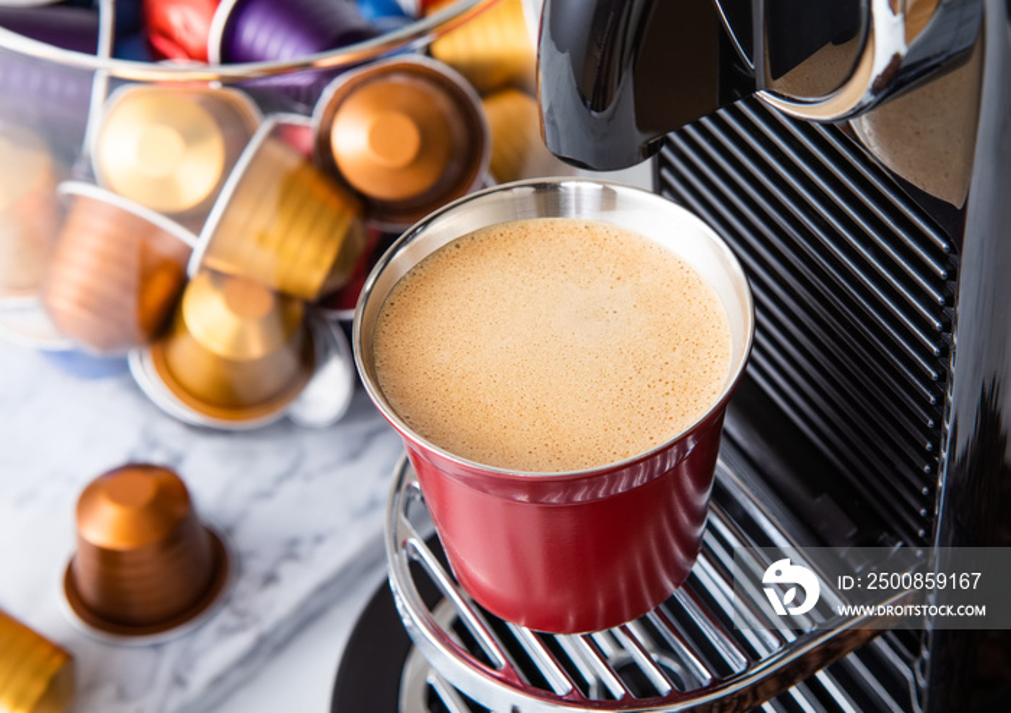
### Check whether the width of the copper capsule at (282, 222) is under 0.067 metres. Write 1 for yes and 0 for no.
1

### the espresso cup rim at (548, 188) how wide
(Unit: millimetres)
The espresso cup rim at (548, 188) has a width of 59 millimetres.

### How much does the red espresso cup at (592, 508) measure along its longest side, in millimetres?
At its longest, the red espresso cup at (592, 508) measures roughly 67 millimetres.

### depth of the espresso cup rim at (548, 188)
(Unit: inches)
The estimated depth of the espresso cup rim at (548, 188) from the camera is 10.7 inches.

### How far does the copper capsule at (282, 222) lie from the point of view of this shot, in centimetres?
The copper capsule at (282, 222) has a depth from the camera of 35.2 centimetres.

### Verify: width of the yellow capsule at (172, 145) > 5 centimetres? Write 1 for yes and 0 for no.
0

